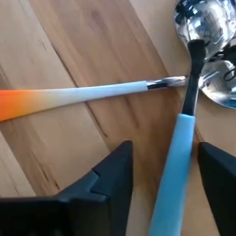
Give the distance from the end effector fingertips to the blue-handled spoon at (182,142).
Approx. 18 millimetres.
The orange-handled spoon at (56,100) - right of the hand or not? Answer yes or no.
No.
